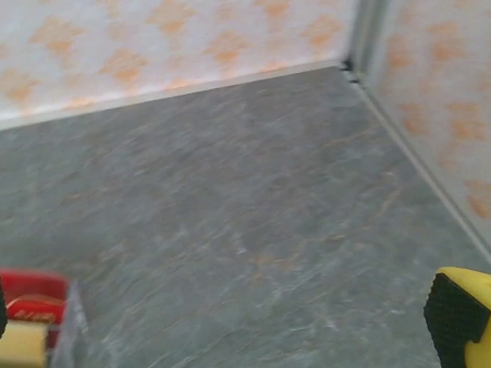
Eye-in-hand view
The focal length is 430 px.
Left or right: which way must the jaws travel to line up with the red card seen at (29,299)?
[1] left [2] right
[1] left
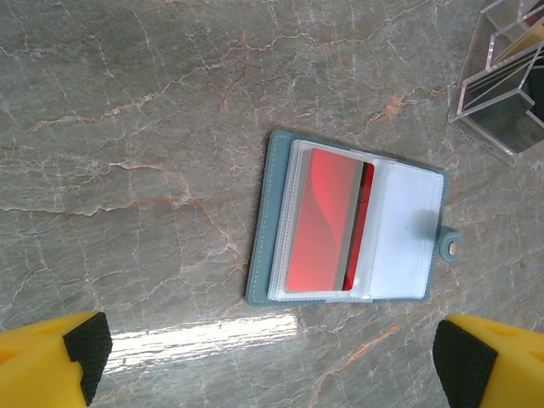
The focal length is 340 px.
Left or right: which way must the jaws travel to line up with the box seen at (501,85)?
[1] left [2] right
[2] right
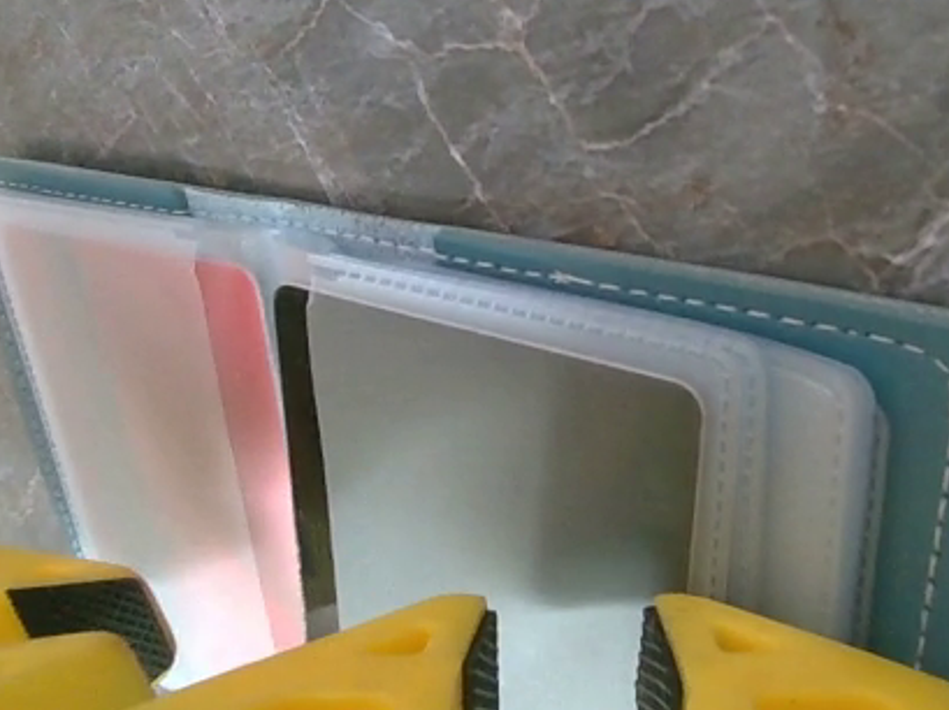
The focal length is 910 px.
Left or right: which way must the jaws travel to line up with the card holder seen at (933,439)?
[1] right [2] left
[1] right
